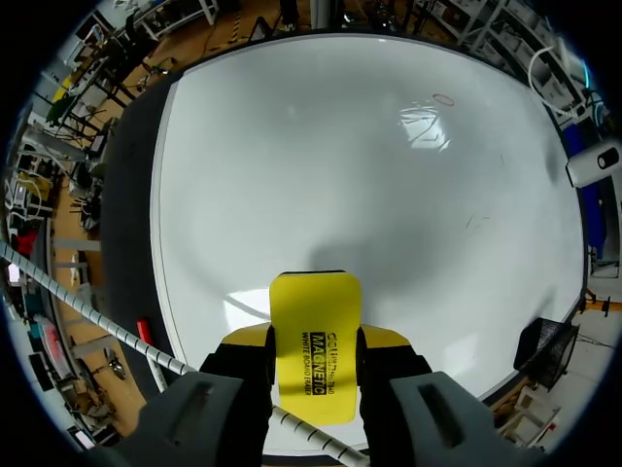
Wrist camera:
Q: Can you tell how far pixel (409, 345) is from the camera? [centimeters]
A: In camera coordinates, pixel (409, 345) has a depth of 7 centimeters.
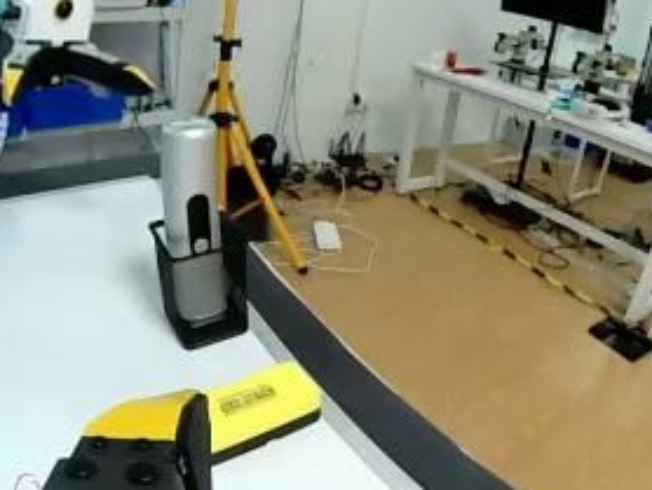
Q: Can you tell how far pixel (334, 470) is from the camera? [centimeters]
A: In camera coordinates, pixel (334, 470) has a depth of 34 centimeters.
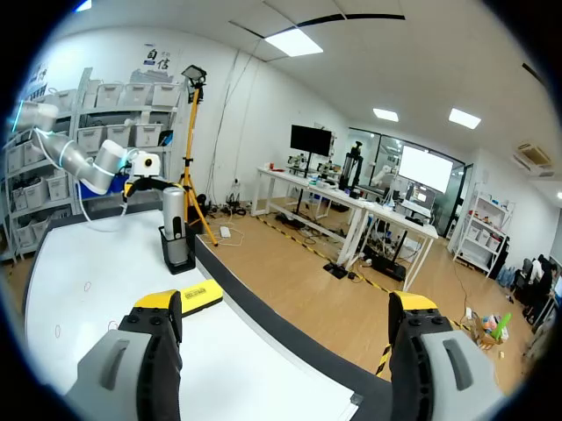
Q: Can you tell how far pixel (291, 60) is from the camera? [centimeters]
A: In camera coordinates, pixel (291, 60) has a depth of 239 centimeters.
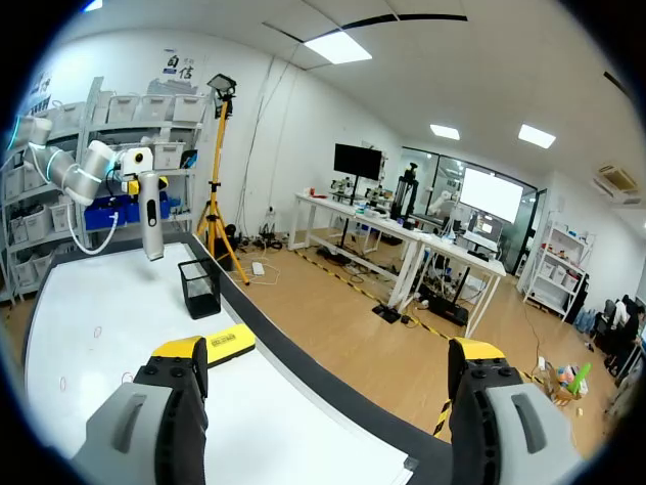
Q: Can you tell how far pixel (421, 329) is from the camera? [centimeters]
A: In camera coordinates, pixel (421, 329) has a depth of 165 centimeters.
